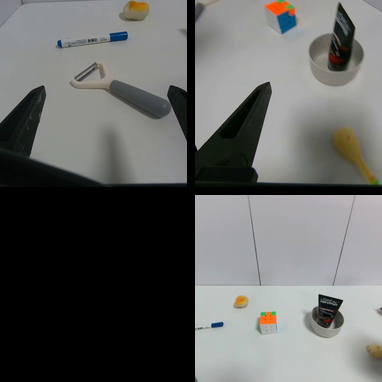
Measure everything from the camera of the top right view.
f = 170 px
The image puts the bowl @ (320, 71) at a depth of 32.1 centimeters.
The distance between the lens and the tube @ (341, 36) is 29.2 centimeters.
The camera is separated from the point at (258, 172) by 28.0 centimeters.
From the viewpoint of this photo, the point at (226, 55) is 43.7 centimeters away.
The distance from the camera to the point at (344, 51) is 31.1 centimeters.
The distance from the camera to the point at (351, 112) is 32.5 centimeters.
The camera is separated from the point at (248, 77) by 39.3 centimeters.
